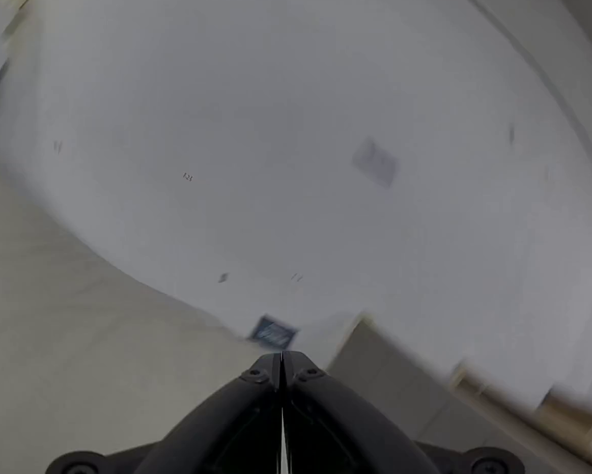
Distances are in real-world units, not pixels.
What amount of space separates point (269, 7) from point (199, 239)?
116.5 cm

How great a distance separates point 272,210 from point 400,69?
3.252 ft

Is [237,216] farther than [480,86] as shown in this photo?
No

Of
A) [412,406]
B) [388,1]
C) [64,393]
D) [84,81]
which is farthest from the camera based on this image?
[388,1]

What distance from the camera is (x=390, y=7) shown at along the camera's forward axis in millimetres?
1250

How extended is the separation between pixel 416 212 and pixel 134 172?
1.292m

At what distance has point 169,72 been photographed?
1.060 meters

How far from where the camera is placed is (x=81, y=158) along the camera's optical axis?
100.6 centimetres

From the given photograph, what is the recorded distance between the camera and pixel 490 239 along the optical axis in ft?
4.710

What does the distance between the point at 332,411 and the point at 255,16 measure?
153.2 centimetres

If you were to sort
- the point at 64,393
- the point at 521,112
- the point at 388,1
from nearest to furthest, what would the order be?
the point at 64,393
the point at 388,1
the point at 521,112

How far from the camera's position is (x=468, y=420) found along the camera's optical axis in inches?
18.76

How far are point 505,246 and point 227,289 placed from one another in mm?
1590

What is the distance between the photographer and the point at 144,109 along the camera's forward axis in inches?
41.43

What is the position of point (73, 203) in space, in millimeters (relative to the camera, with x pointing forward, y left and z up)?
(1011, 968, 141)

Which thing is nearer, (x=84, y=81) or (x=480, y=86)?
(x=84, y=81)

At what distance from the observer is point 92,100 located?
996 millimetres

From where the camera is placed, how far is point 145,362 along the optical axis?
0.581m

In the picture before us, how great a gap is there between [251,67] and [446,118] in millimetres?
1032

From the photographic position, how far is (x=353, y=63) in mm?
1221

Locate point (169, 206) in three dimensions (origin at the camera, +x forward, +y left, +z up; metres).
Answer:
(1.104, 0.515, 0.121)

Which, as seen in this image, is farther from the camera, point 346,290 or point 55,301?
point 346,290

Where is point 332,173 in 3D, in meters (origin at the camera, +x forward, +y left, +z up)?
(1.232, -0.160, 0.276)
